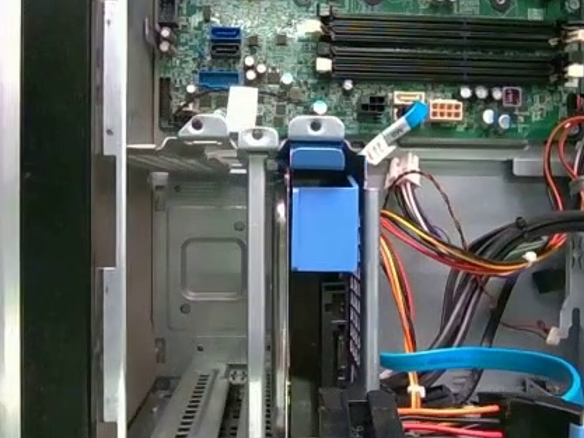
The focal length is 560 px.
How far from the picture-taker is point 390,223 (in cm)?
27.6

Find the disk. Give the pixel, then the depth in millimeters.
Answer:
[325, 336], 178 millimeters

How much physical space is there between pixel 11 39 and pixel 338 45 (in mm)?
189

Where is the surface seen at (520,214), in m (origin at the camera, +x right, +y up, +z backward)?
(0.139, 0.003, -0.330)

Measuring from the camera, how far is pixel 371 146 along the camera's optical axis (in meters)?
0.27

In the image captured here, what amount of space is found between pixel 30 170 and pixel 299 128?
77 mm

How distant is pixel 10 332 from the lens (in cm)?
32.9

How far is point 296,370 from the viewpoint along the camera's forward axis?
0.585 feet

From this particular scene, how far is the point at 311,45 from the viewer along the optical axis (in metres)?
0.31

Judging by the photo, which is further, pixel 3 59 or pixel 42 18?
pixel 3 59

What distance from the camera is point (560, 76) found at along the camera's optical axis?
0.999 ft

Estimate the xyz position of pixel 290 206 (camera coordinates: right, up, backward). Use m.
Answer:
(0.000, 0.004, -0.174)

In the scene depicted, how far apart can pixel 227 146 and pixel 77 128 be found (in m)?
0.05

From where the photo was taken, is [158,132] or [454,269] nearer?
[454,269]

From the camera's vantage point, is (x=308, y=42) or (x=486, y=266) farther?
(x=308, y=42)

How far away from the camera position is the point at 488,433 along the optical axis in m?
0.15

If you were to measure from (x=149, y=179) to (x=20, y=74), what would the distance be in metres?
0.16

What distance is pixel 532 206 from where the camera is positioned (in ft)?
1.08
